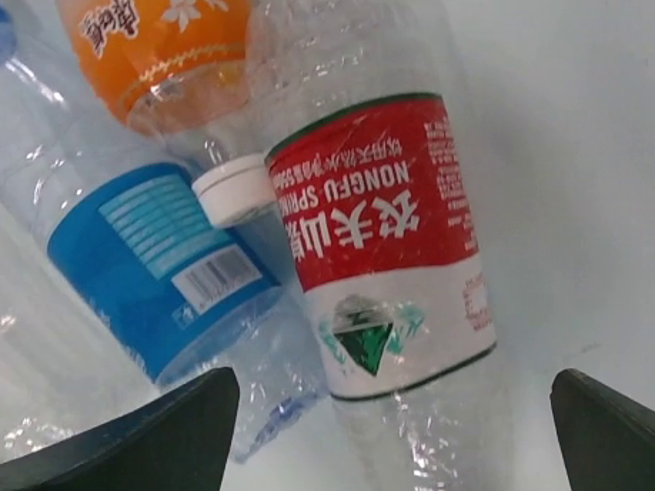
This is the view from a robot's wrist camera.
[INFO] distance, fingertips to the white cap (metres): 0.09
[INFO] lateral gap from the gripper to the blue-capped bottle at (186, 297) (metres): left by 0.07
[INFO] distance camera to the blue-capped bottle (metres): 0.19
